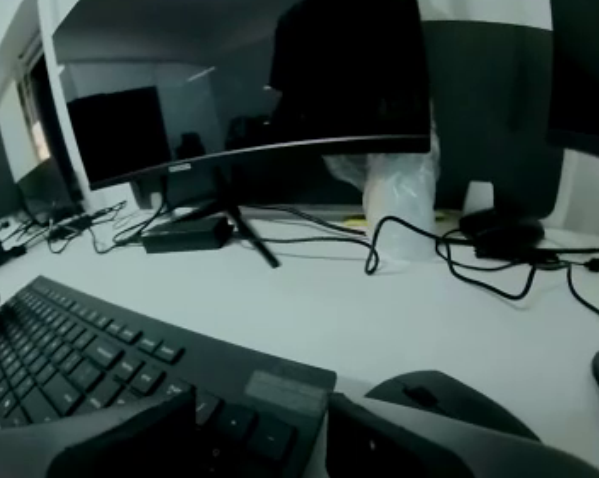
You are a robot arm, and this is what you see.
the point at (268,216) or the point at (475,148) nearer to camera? the point at (475,148)
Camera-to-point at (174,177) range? 47.2 cm
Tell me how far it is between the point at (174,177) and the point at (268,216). 22.4 cm
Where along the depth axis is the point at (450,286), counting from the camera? 21.8 cm
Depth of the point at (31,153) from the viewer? 113.5 cm
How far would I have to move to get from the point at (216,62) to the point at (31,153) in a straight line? 190.8 cm
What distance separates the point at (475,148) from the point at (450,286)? 19.9 cm
